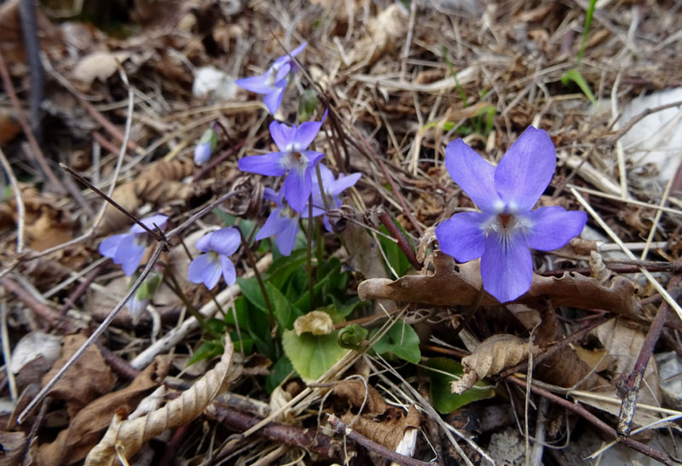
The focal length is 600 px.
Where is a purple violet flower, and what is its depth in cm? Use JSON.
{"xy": [505, 212], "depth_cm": 7.8}
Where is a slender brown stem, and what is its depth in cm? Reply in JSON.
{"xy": [595, 422], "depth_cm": 8.9}
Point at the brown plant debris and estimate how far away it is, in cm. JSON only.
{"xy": [468, 288], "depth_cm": 9.3}
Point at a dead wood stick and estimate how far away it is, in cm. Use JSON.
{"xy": [273, 431], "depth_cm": 9.8}
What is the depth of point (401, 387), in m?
0.101
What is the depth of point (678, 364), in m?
0.100
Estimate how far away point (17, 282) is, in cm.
13.5
